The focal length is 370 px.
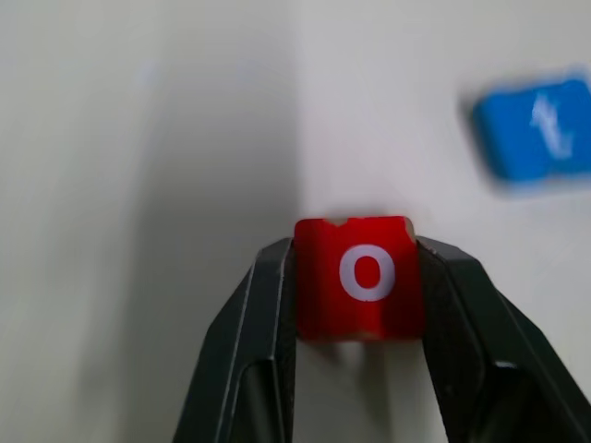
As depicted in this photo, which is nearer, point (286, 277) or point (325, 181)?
point (286, 277)

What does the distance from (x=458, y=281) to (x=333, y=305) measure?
0.033 metres

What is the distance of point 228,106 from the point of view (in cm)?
12.4

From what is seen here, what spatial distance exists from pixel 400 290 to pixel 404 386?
0.076ft

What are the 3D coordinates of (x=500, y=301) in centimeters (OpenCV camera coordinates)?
(3.8, 1.5, 6.6)

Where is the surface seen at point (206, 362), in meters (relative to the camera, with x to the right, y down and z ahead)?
(-0.014, 0.024, 0.061)

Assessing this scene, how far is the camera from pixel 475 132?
0.378 ft

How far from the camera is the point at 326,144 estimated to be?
0.116 metres

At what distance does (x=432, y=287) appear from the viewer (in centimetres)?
8.3

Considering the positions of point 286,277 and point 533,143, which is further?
point 533,143

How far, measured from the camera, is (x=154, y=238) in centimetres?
10.9

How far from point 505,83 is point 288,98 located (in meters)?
0.073

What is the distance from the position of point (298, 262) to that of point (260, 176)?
0.102 feet

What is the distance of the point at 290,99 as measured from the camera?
0.124 metres

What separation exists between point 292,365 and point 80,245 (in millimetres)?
74

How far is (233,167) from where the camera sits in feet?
0.379

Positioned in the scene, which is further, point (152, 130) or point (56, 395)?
point (152, 130)

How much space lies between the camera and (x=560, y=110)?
106 mm

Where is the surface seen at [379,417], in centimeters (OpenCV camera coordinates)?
(2.1, 4.8, 8.8)

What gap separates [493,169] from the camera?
109 mm

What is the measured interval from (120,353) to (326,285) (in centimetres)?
5.8
